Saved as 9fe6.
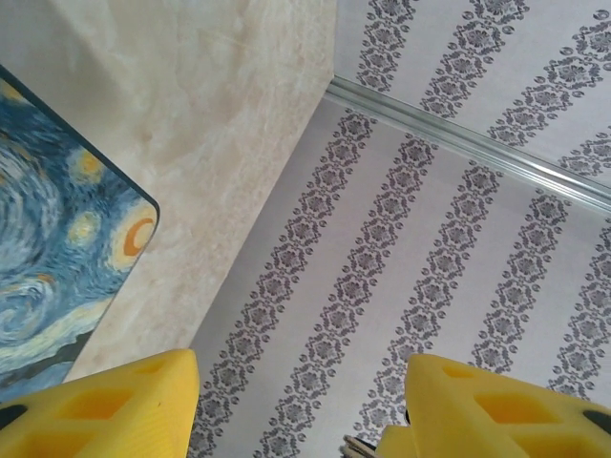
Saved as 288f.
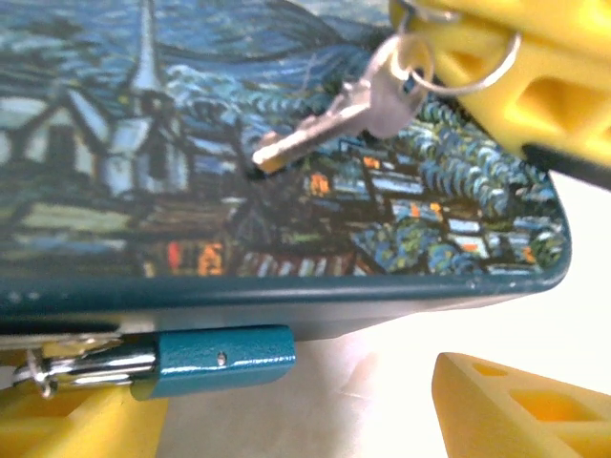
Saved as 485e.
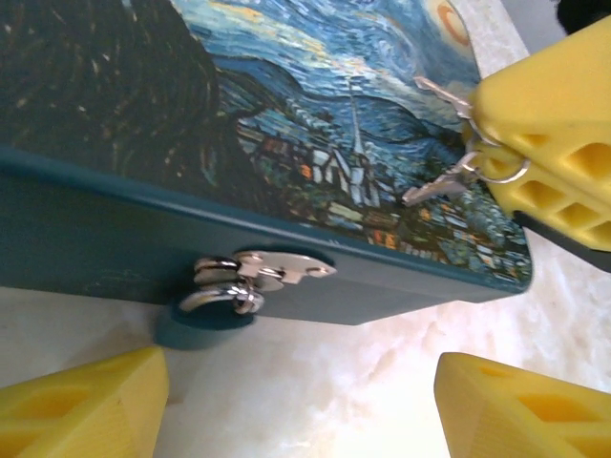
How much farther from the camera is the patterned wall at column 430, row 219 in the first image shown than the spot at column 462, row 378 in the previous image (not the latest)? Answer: 0.637 m
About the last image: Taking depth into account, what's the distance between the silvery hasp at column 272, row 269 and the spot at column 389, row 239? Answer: 0.026 m
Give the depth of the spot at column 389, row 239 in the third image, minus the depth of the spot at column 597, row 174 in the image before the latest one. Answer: 0.021 m
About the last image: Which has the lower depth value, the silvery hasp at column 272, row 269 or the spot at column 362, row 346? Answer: the silvery hasp at column 272, row 269
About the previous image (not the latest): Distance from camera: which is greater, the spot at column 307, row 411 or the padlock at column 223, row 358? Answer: the spot at column 307, row 411
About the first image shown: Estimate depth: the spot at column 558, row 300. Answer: 0.671 m
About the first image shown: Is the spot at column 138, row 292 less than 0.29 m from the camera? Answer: no
